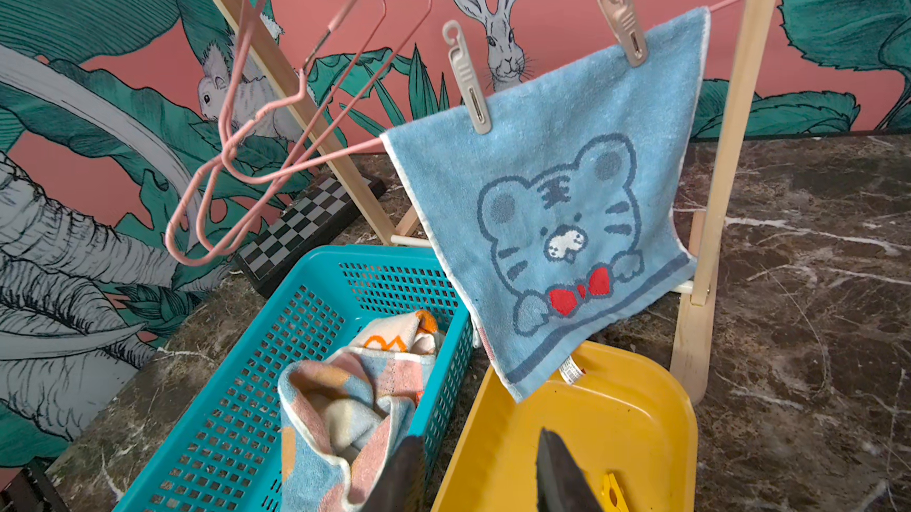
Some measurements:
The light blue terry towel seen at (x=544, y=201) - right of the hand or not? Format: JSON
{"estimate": true}
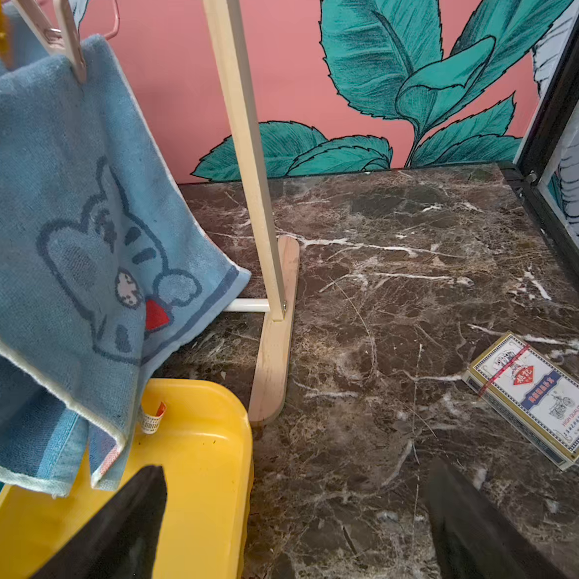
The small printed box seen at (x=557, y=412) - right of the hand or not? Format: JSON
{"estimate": true}
